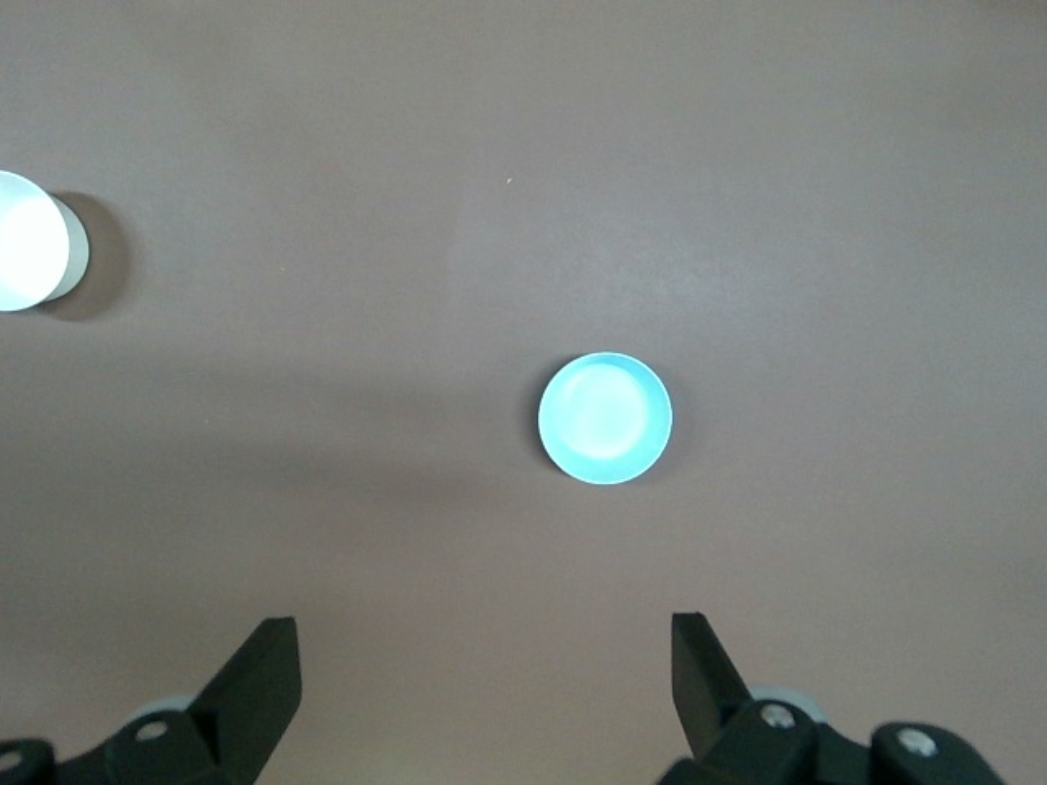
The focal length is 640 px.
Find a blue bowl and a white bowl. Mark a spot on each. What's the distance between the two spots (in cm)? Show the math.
Blue bowl: pixel (607, 419), depth ≈ 60.8 cm
White bowl: pixel (26, 239), depth ≈ 57.3 cm
Offset in the image plane ≈ 55.9 cm
Depth offset = 60.8 − 57.3 = 3.5 cm
Total distance = √(offset in the image plane² + depth offset²) = √(55.9² + 3.5²) = 56.0 cm
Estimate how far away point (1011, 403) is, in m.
0.612
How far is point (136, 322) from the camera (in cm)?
60.8
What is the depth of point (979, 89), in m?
0.576
